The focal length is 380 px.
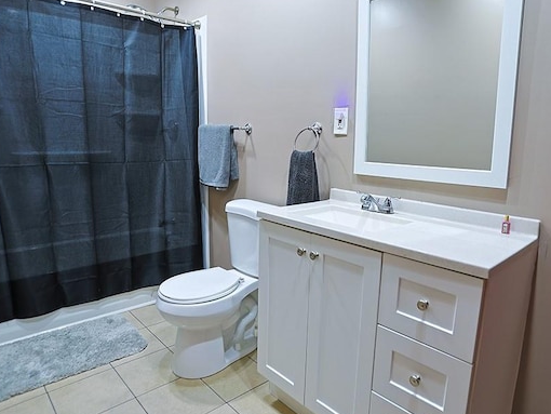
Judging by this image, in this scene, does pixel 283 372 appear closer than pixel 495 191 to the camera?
No

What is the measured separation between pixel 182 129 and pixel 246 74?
0.65 metres

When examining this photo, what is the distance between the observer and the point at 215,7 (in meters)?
2.43

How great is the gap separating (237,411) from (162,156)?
165 centimetres

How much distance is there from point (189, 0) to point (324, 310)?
7.76 feet

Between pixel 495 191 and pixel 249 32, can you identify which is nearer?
pixel 495 191

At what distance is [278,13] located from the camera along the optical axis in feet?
6.60

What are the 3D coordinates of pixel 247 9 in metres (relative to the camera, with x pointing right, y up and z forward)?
(-0.16, 1.17, 2.19)

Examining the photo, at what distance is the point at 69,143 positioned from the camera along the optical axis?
7.38 ft

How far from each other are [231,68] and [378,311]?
5.91ft

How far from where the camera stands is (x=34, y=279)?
226cm

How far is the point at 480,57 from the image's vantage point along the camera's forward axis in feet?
4.33

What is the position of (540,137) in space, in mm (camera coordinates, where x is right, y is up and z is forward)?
(895, 233, 1214)

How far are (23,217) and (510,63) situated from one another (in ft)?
8.11

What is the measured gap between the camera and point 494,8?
4.13ft

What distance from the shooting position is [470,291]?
98 centimetres

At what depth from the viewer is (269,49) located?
210 centimetres

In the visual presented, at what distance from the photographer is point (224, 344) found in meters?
2.10

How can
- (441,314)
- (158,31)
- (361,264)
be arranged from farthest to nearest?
(158,31)
(361,264)
(441,314)

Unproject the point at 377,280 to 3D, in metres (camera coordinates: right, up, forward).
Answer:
(0.33, -0.24, 1.20)

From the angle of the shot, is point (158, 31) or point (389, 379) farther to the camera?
point (158, 31)

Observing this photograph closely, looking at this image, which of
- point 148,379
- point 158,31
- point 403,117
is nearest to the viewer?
point 403,117

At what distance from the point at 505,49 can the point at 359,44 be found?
610 mm
